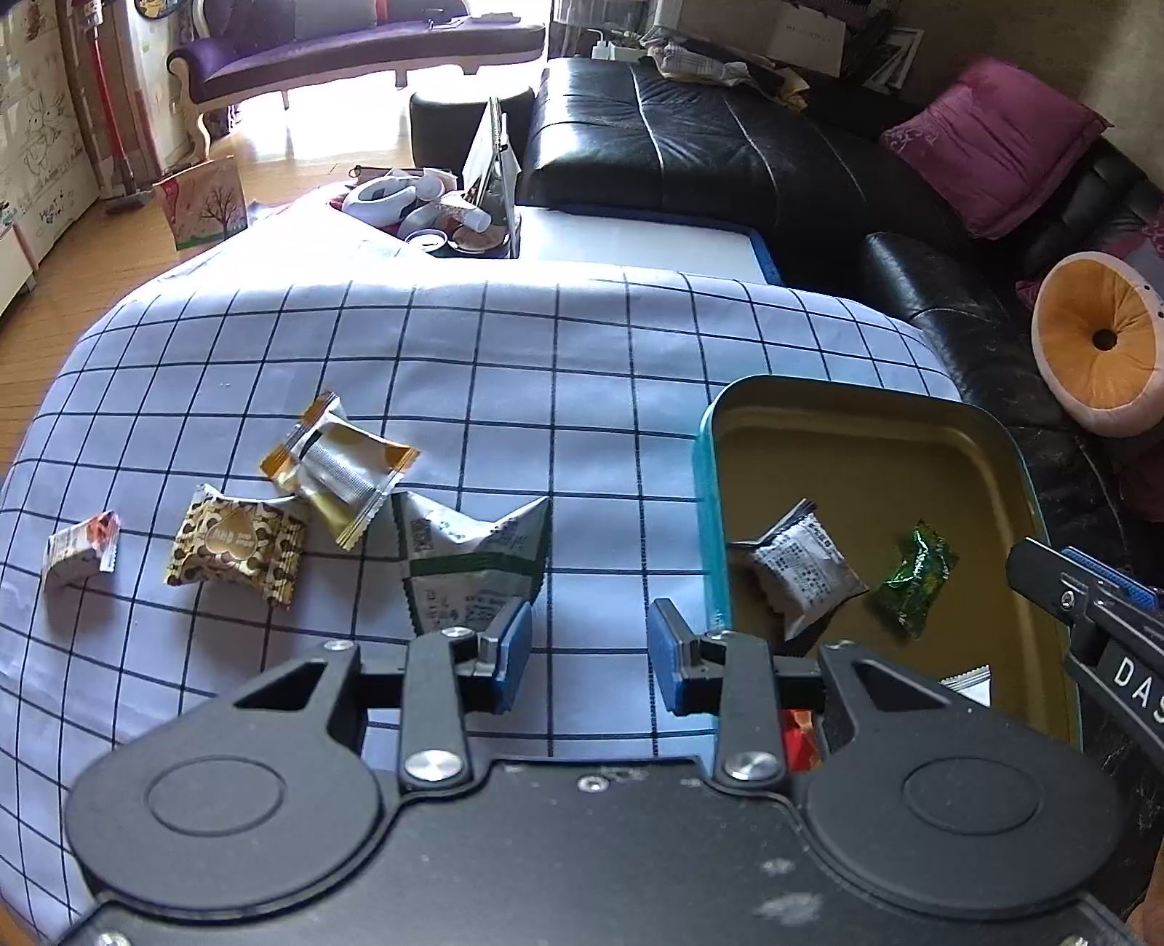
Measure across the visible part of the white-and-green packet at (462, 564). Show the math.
True size ≈ 5.5 cm
Opposite edges: (403, 562), (543, 568)
Size in the image = sqrt((543 - 403)^2 + (568 - 562)^2) = 140 px
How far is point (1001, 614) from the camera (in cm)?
23.2
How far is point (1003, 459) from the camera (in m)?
0.257
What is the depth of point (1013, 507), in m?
0.250
